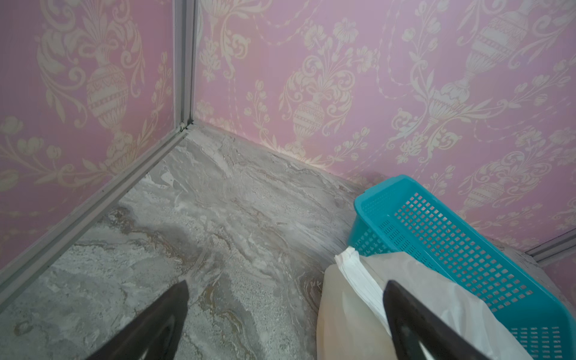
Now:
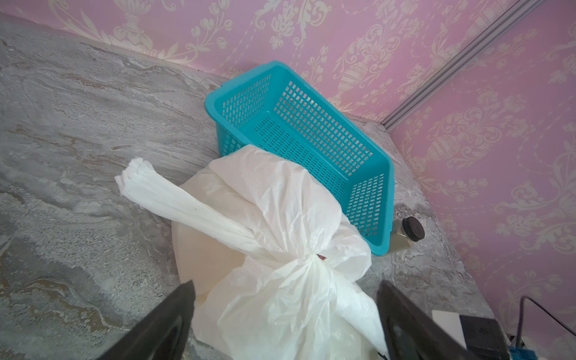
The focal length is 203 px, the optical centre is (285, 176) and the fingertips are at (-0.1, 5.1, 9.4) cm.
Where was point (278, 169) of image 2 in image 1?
[451, 291]
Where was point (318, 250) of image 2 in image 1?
out of view
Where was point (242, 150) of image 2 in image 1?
[400, 256]
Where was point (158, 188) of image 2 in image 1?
[361, 274]
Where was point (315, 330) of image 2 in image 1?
out of view
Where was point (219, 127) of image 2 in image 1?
[361, 225]
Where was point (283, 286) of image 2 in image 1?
out of view
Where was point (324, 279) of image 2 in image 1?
out of view
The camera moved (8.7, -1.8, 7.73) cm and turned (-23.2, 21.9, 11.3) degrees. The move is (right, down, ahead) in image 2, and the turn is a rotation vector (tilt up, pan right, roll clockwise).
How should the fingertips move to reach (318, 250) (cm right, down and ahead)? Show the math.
Same point in image 1: out of view, so can't triangulate
Estimated depth ≈ 17.5 cm
Right of the camera ≈ 2.8 cm
Down from the camera ≈ 5.9 cm
Offset = (right, down, depth) - fingertips = (2.8, 5.9, 17.5) - (-0.1, 5.1, 9.4) = (2.9, 0.8, 8.1) cm
If I closed now, would that point be between the fingertips? no
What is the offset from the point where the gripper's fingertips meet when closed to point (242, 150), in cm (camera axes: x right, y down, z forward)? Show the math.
Same point in image 1: (400, 256)
Lens distortion: small
Corrected for the turn = (400, 256) rotated by (23.2, -21.9, -11.3) degrees = (312, 153)
Disparity in x = 312 - 242 = 70 px
Pixels from centre = 312 - 285 = 27 px
Depth = (focal length × move right - pixels from centre × move ahead) / disparity = (203 × 8.7 - 27 × 7.73) / 70 = (1766.1 - 208.71) / 70 = 1557.39 / 70 = 22.2 cm
Right of the camera ≈ -4.7 cm
Down from the camera ≈ -2.7 cm
Offset = (right, down, depth) - fingertips = (-4.7, -2.7, 22.2) - (-0.1, 5.1, 9.4) = (-4.6, -7.8, 12.8) cm
If I closed now, would that point be between the fingertips? no
